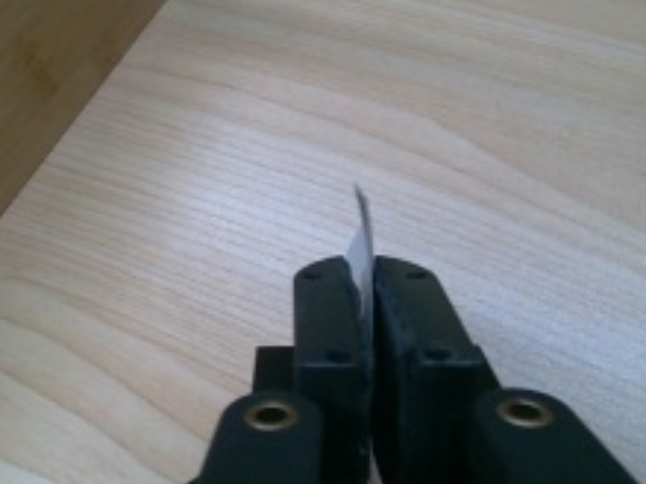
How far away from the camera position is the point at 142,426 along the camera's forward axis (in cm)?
16.0

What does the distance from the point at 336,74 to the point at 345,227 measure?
0.058 meters

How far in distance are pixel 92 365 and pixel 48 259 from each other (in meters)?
0.040

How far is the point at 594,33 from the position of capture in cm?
19.9

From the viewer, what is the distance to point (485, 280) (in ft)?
0.541

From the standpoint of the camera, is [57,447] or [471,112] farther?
[471,112]

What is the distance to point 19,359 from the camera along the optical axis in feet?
0.575

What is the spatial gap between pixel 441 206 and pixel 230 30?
0.106m

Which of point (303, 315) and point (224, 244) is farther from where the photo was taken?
point (224, 244)

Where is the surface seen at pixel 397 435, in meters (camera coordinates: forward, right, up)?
(0.080, 0.009, -0.024)

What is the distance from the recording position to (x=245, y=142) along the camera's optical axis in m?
0.201

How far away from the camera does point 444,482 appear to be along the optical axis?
0.078 metres

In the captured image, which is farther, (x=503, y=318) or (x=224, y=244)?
(x=224, y=244)

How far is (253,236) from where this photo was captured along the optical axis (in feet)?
0.601

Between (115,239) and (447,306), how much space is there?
12.8 centimetres

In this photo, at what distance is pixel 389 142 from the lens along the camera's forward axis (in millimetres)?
192

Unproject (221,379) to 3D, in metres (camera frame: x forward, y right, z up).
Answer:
(0.163, -0.026, -0.036)
